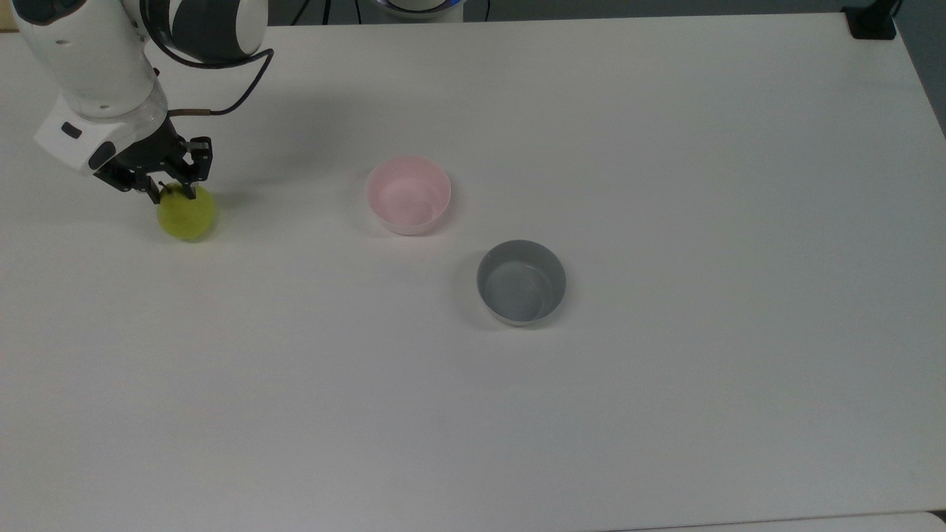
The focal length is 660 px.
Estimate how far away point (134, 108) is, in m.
0.646
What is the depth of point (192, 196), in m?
0.855
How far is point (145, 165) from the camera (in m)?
0.728
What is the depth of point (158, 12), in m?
0.603
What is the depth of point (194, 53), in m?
0.628
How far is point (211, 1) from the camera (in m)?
0.593
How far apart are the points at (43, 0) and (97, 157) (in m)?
0.162
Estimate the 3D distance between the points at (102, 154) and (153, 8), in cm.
15.6
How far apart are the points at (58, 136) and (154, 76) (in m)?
0.108
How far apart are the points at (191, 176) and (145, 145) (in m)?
0.120
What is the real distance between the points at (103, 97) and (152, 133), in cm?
7.5
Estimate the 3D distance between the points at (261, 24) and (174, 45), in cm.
8.6
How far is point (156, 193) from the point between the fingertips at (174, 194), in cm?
2.2
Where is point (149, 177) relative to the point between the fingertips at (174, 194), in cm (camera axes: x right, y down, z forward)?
-1.6, -1.8, -3.3
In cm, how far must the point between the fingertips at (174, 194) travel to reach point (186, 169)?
5.8
